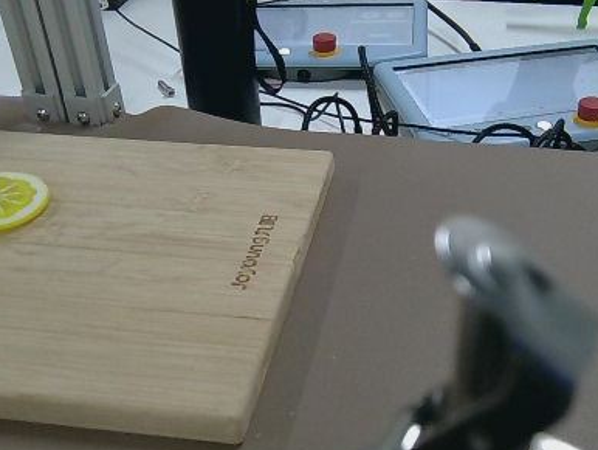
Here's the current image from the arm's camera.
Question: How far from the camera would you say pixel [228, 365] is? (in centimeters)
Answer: The camera is 32.5cm from pixel [228, 365].

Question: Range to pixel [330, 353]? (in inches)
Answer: Approximately 13.8in.

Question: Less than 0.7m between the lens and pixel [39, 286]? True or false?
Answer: true

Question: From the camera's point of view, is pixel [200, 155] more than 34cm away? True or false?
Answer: true

